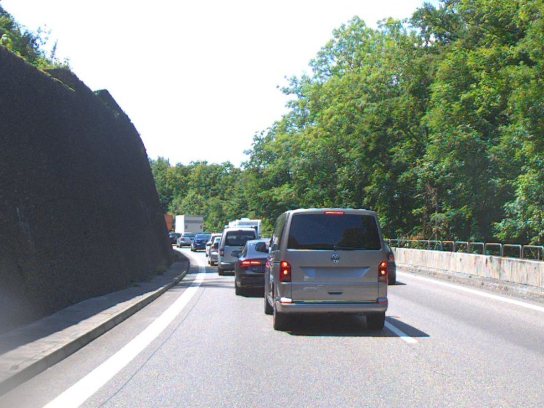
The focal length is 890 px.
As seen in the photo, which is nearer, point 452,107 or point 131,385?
point 131,385

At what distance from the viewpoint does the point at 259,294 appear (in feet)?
77.1

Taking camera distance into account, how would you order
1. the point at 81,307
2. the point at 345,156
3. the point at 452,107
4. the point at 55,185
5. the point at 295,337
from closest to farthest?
1. the point at 295,337
2. the point at 81,307
3. the point at 55,185
4. the point at 452,107
5. the point at 345,156

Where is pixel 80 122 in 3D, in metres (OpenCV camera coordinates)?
(-5.00, -2.02, 23.77)

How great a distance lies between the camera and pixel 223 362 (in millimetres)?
10964

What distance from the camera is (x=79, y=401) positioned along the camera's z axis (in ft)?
27.4

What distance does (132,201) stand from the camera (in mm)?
30915

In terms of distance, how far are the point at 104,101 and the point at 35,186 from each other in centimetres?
1777

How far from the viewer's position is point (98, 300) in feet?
61.1

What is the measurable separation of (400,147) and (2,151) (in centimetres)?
4273

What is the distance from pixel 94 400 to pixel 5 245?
6093mm

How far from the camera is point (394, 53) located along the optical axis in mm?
61758

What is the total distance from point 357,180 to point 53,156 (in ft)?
200

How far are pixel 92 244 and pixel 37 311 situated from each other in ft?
19.8

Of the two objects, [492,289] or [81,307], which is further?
[492,289]

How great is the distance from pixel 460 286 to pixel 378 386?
58.6ft

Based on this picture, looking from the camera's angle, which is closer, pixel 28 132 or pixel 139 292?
pixel 28 132

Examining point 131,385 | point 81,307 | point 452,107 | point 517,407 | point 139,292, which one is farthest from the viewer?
point 452,107

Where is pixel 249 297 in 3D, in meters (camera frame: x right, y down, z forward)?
(-0.57, 2.24, 22.43)

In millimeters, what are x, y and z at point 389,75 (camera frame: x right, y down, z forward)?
(8305, -8649, 62865)

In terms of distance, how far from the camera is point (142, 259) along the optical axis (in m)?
28.9

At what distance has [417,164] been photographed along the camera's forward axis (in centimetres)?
5733

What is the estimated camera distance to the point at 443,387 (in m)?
9.11
